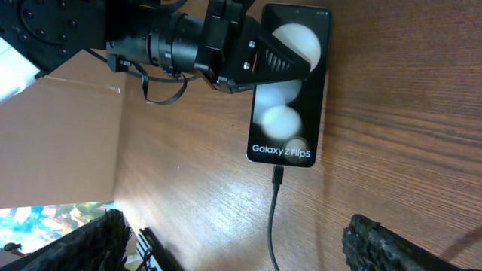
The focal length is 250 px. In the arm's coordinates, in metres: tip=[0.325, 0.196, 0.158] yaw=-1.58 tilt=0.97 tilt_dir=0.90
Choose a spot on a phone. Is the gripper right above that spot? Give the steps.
Phone: pixel (287, 101)
Where the gripper would land: (391, 191)
Offset right in the picture ≈ -0.080 m
Offset up in the picture ≈ 0.085 m
Picture right, in the arm's axes = (cos(yaw), sin(yaw)) = (cos(-1.58), sin(-1.58)) = (-0.009, -1.000)
Picture up, in the arm's axes = (-sin(yaw), cos(yaw)) = (1.000, -0.009)
Move = offset right * picture right + offset up * picture up = -0.080 * (-0.009, -1.000) + 0.085 * (1.000, -0.009) = (0.086, 0.079) m
Goal = tip + move = (0.325, 0.196) + (0.086, 0.079) = (0.411, 0.275) m
Length of the move = sqrt(0.086^2 + 0.079^2) = 0.117 m
Lined up (within 0.02 m)? 0.117 >= 0.02, so no
